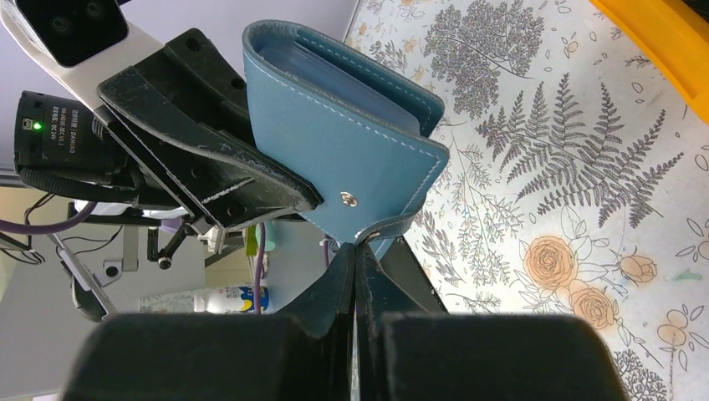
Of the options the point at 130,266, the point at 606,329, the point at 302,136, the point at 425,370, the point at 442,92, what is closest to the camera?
the point at 425,370

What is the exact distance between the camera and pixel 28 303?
1.891m

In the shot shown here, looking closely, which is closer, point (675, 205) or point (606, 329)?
point (675, 205)

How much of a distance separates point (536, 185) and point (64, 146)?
33.5 cm

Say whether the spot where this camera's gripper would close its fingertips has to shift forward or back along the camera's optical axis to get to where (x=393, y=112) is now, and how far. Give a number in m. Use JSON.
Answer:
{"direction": "back", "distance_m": 0.027}

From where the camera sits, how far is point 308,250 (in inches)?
25.95

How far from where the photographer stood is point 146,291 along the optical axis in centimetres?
221.1

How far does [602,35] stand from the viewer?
0.244 m

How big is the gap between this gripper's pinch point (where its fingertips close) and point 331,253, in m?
0.435

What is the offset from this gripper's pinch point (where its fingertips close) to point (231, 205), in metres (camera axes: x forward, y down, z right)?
(0.063, -0.018, -0.074)

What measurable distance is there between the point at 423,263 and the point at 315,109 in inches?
11.77

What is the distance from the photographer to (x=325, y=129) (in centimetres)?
12.7

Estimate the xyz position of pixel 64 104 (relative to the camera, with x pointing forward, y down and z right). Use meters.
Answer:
(0.237, -0.066, -0.194)

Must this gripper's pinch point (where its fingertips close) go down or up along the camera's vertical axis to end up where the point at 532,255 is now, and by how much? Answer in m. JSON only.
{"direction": "down", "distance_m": 0.021}

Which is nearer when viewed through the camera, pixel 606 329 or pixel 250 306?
pixel 606 329

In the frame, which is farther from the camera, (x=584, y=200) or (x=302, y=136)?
(x=584, y=200)

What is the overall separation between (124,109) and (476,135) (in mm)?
277

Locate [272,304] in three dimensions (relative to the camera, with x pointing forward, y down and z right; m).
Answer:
(0.823, 0.228, -0.194)

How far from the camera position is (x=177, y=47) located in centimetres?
19.4

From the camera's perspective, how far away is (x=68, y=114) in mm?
235

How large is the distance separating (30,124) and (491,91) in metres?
0.344

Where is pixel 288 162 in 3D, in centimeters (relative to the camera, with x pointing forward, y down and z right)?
(16.4, -1.9, -3.1)

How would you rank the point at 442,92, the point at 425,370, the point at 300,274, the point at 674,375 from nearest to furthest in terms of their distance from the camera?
the point at 425,370 < the point at 674,375 < the point at 442,92 < the point at 300,274

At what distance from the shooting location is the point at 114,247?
80.7cm

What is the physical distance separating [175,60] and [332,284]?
169mm

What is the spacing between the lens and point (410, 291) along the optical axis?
0.403 meters

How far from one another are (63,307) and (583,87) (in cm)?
250.7
